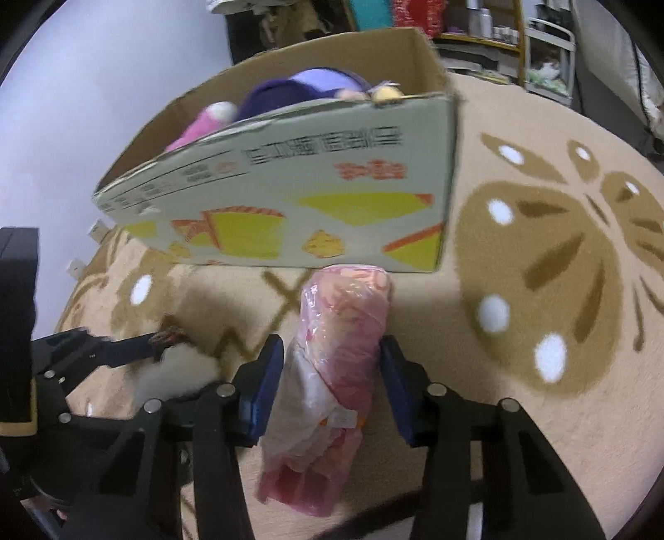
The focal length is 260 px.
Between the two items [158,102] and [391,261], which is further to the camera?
[158,102]

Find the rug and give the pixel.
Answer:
(588, 422)

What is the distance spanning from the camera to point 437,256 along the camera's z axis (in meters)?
0.131

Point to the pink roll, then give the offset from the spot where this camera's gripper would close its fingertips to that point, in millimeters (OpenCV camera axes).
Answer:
[332,374], offset (-1, 6, -25)

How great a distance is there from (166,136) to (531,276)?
0.330 meters

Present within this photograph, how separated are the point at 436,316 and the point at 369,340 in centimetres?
4.8

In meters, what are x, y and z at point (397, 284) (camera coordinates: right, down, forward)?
(0.039, 0.005, 0.149)

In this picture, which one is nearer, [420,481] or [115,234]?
[420,481]

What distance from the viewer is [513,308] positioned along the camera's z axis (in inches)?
4.73

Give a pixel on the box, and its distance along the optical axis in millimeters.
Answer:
[291,199], 107 millimeters

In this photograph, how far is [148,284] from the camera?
0.213 metres

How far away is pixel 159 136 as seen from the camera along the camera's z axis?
18.3cm

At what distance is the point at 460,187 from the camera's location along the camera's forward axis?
0.168 metres

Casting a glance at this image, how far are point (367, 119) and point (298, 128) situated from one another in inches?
0.88

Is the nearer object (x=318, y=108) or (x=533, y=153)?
(x=318, y=108)

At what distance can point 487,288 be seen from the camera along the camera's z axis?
13.1cm

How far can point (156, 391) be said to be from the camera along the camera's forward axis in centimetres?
11.1

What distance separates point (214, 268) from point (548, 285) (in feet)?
0.806

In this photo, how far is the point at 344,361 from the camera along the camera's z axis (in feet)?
0.349

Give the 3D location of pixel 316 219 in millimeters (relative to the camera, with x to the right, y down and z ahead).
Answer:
(-7, -26, 119)
